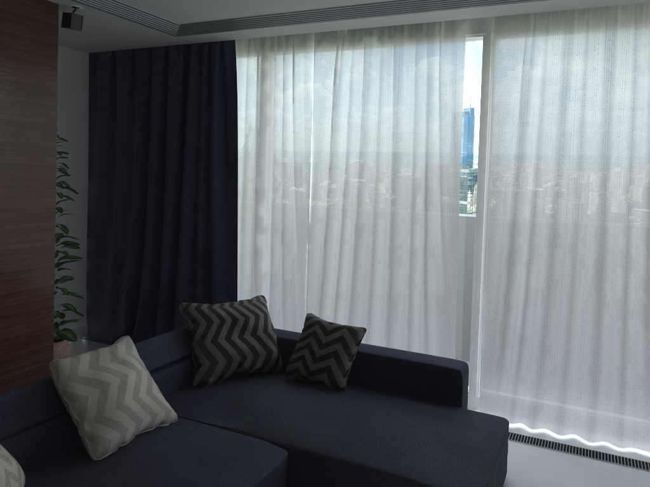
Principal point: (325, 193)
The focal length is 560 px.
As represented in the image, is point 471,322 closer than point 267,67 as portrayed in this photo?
Yes

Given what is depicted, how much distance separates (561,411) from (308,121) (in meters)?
2.53

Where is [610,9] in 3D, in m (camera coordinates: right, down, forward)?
(1.65, -1.06, 3.24)

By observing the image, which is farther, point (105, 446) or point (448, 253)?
point (448, 253)

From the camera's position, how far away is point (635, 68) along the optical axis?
3177 millimetres

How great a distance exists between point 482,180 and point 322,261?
128 centimetres

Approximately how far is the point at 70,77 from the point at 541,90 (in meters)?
3.80

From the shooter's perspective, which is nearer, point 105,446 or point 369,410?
point 105,446

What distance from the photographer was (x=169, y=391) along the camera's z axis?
10.1 ft

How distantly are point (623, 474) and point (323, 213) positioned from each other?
2.40 meters

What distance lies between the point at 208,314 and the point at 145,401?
786 mm

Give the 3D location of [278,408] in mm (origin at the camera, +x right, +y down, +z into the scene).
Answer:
(-238, 1096, 2862)

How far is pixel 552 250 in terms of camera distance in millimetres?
3365

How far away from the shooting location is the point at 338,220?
411cm

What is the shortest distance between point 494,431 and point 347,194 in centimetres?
185

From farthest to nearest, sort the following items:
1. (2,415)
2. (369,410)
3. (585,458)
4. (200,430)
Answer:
1. (585,458)
2. (369,410)
3. (200,430)
4. (2,415)

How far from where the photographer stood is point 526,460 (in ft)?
10.1

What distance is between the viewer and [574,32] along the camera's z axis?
3308mm

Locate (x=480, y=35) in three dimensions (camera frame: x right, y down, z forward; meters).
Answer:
(1.03, -1.04, 3.69)

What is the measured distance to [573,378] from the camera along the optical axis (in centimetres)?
337

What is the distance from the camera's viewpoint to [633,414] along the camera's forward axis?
3.25 m

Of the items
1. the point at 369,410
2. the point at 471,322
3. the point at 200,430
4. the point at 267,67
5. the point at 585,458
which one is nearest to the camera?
the point at 200,430

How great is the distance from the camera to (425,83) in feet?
12.5
